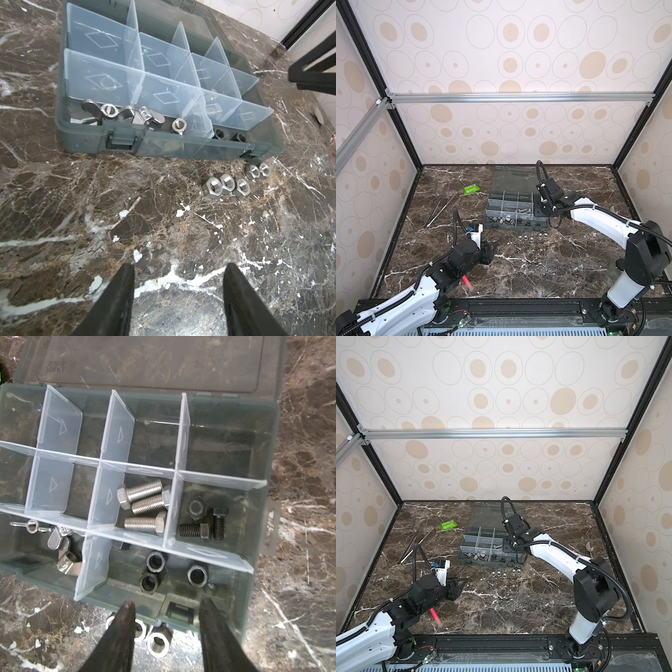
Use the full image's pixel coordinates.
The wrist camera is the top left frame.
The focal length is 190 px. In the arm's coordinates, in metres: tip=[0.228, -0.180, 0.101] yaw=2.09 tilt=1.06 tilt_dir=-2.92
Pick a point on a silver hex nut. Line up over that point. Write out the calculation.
Silver hex nut: pixel (227, 182)
Going straight down, the gripper lands at: (127, 280)
Offset right in the image ≈ 0.125 m
Offset up in the image ≈ 0.112 m
Image right, in the arm's axes = (cos(yaw), sin(yaw)) = (cos(2.09), sin(2.09)) = (-0.496, 0.868)
Image up, in the arm's axes = (-sin(yaw), cos(yaw)) = (-0.868, -0.496)
Move = offset right × image right + offset up × image up = 0.125 × (-0.496, 0.868) + 0.112 × (-0.868, -0.496) = (-0.159, 0.053) m
Target = tip + move = (0.228, -0.180) + (-0.159, 0.053) = (0.069, -0.127) m
Distance to move = √((-0.159)² + 0.053²) = 0.168 m
Lined up before the move (within 0.02 m)? 0.168 ≥ 0.02, so no
